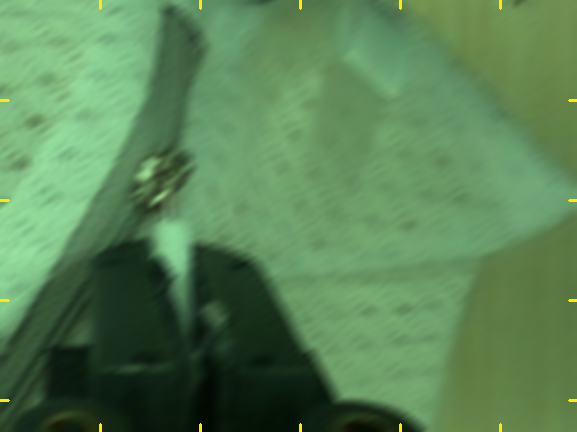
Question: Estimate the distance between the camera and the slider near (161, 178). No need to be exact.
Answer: 13 centimeters

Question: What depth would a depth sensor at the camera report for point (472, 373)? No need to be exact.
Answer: 20 centimeters

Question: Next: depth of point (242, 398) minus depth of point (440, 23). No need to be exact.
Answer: -19 centimeters

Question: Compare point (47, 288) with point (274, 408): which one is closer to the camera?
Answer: point (274, 408)

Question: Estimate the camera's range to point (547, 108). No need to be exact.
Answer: 27 centimeters

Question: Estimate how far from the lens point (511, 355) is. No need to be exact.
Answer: 21 centimeters

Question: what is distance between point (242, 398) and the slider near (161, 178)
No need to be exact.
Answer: 7 centimeters

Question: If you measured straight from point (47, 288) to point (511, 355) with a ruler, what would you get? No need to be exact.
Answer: 13 centimeters

